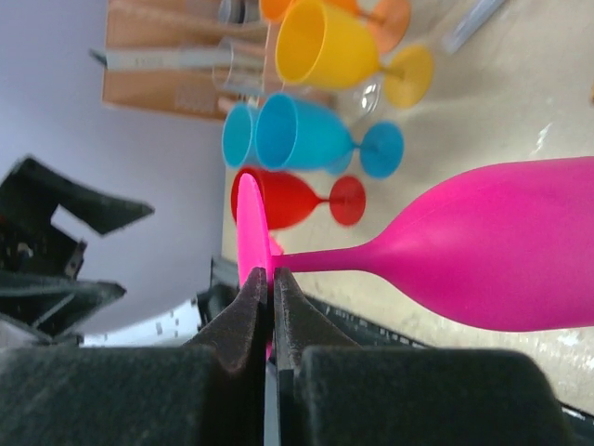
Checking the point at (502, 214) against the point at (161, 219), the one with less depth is the point at (502, 214).
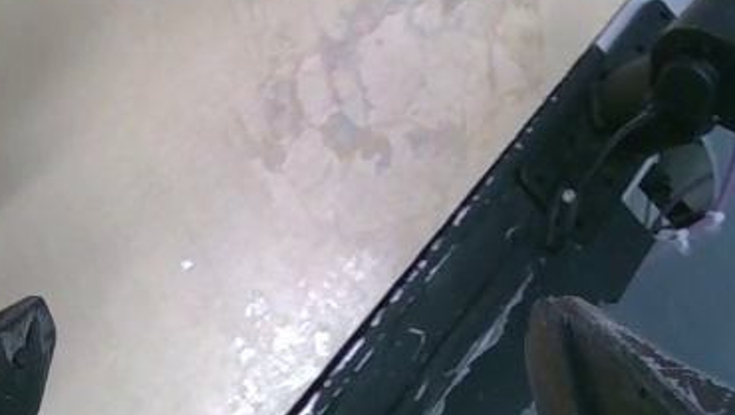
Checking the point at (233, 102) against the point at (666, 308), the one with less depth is the point at (233, 102).
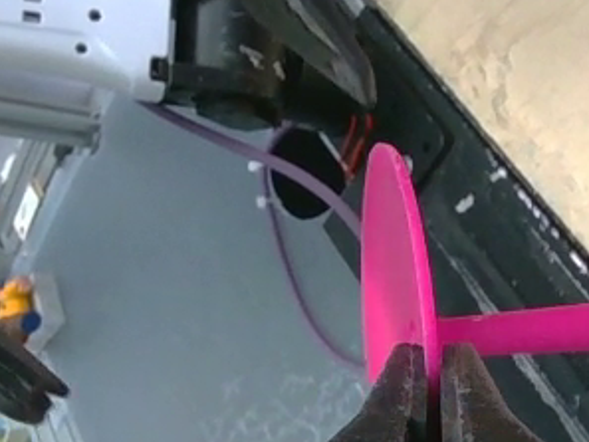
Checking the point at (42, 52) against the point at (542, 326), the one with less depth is the point at (542, 326).
